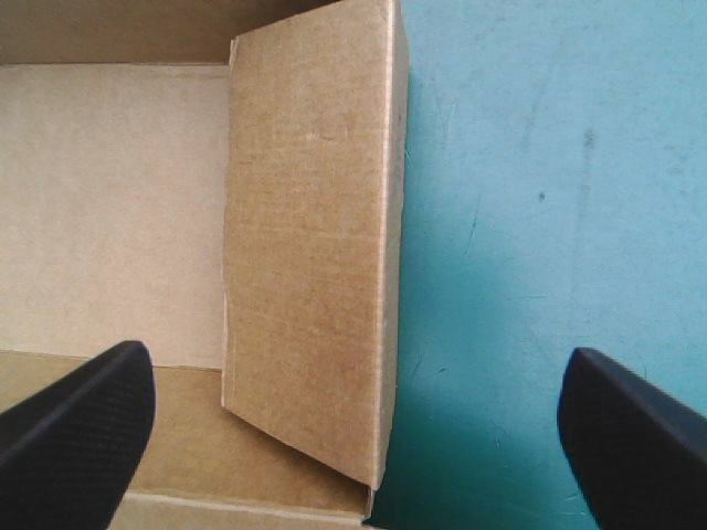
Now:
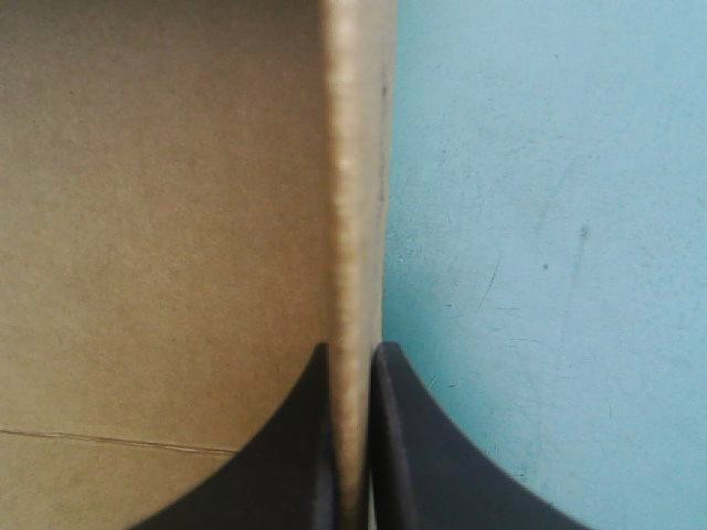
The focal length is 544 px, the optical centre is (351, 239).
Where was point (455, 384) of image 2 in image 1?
[446, 367]
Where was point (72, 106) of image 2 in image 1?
out of view
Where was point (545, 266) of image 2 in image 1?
[540, 196]
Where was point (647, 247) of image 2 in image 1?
[676, 145]
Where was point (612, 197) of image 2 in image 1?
[622, 81]
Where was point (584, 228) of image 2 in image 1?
[588, 132]
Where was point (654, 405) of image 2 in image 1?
[699, 353]
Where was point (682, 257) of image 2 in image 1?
out of view
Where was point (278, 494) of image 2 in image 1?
on the gripper
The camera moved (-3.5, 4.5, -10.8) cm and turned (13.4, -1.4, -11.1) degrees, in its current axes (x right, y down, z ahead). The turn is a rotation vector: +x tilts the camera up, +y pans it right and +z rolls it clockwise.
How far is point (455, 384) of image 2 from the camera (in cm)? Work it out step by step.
Same point in image 1: (446, 367)
Lens distortion: small
With the camera's turn undone = (446, 367) rotated by (-13.4, 1.4, 11.1) degrees = (427, 532)
Parallax in y = 532 - 384 = 148 px
Pixels from centre = 532 - 239 = 293 px
Depth = (focal length * move down - pixels from centre * move ahead) / parallax = (544 * 4.5 - 293 * (-10.8)) / 148 = (2448 - (-3164.4)) / 148 = 5612.4 / 148 = 37.9 cm
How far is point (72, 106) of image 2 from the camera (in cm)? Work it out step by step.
Same point in image 1: out of view, so can't triangulate
Estimated depth ~ 16.4 cm
